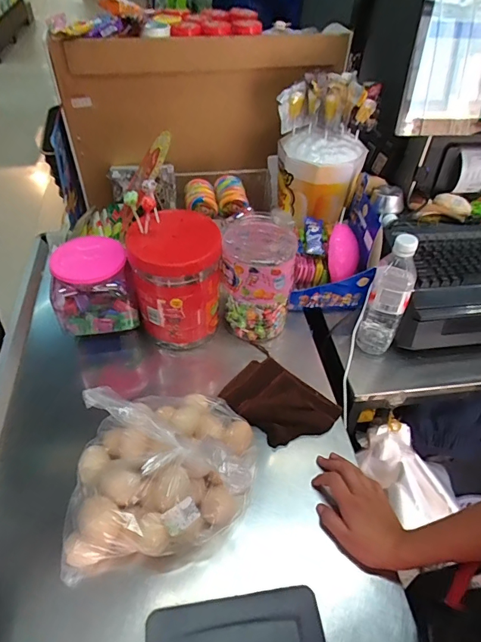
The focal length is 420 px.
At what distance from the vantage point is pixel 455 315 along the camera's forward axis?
70.9cm

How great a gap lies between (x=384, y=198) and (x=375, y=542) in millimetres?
620

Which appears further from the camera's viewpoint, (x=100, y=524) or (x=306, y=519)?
(x=306, y=519)

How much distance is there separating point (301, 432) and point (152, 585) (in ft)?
0.938

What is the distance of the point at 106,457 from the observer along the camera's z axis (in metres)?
0.565

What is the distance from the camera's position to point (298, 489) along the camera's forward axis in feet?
1.952

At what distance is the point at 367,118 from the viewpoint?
30.87 inches

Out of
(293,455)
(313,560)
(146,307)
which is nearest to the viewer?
(313,560)

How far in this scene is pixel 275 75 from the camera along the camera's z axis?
798mm

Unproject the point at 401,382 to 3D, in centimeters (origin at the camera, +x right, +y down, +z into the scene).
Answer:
(30.6, 11.6, 79.5)

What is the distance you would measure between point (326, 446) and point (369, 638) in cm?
23.4

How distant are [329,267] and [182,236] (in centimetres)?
29.3

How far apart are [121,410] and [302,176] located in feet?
1.881

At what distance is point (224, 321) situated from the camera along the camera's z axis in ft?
2.623

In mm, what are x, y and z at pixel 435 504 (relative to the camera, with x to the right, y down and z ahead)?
(370, 348, 795)

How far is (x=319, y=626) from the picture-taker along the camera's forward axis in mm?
485

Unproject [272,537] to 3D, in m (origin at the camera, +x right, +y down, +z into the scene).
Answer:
(0.042, 0.285, 0.551)

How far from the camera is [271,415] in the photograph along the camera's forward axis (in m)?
0.647

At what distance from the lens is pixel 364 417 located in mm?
803

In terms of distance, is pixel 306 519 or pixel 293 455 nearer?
pixel 306 519

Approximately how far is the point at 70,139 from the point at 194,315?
17.71 inches

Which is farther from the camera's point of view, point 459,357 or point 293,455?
point 459,357

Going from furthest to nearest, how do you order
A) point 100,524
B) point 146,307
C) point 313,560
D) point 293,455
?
point 146,307
point 293,455
point 313,560
point 100,524
